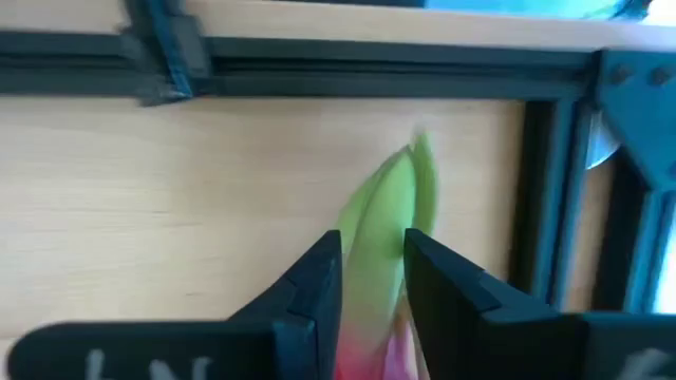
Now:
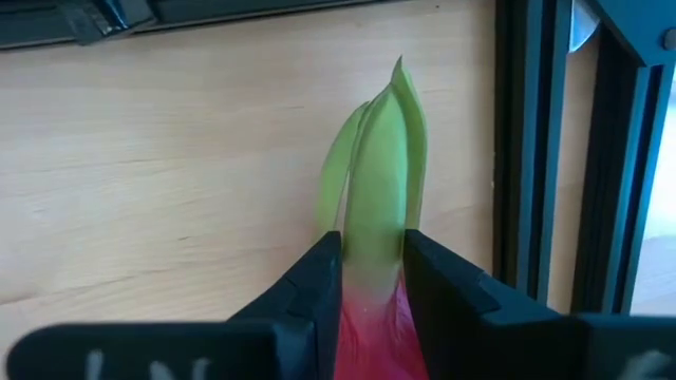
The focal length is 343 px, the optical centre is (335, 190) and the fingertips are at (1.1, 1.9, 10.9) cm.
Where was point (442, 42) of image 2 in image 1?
[469, 140]
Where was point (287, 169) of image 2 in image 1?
[304, 238]
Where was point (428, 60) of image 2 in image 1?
[454, 154]
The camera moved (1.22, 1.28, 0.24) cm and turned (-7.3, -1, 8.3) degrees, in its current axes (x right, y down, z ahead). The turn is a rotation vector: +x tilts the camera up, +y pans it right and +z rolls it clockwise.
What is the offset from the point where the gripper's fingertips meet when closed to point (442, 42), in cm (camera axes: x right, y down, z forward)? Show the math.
In image 1: (469, 140)
Lens distortion: small
Corrected for the turn = (469, 140) rotated by (7.3, 1, -8.3) degrees = (468, 74)
Shift in y = 74 − 42 = 32 px
Pixels from centre = 74 − 190 = -116 px
Depth = (focal length × move down − pixels from centre × move ahead) ÷ shift = (343 × 1.28 − (-116) × 0.24) ÷ 32 = (439.04 − (-27.84)) ÷ 32 = 466.88 ÷ 32 = 14.6 cm
Right of the camera = (x − centre x) × depth ÷ focal length = (442 − 335) × 14.6 ÷ 343 = 4.6 cm
Down from the camera = (y − centre y) × depth ÷ focal length = (42 − 190) × 14.6 ÷ 343 = -6.3 cm
From the fingertips = (right, down, depth) − fingertips = (4.6, -6.3, 14.6) − (1.1, 1.9, 10.9) = (3.5, -8.2, 3.7) cm
Is that point where the fingertips would close? no
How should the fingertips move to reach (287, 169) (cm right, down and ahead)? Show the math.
In image 1: (304, 238)
Lens distortion: small
Corrected for the turn = (304, 238) rotated by (7.3, 1, -8.3) degrees = (314, 198)
Shift in y = 198 − 169 = 29 px
Pixels from centre = 198 − 190 = 8 px
Depth = (focal length × move down − pixels from centre × move ahead) ÷ shift = (343 × 1.28 − 8 × 0.24) ÷ 29 = (439.04 − 1.92) ÷ 29 = 437.12 ÷ 29 = 15.1 cm
Right of the camera = (x − centre x) × depth ÷ focal length = (287 − 335) × 15.1 ÷ 343 = -2.1 cm
Down from the camera = (y − centre y) × depth ÷ focal length = (169 − 190) × 15.1 ÷ 343 = -0.9 cm
From the fingertips = (right, down, depth) − fingertips = (-2.1, -0.9, 15.1) − (1.1, 1.9, 10.9) = (-3.2, -2.8, 4.2) cm
Is that point where the fingertips would close? no
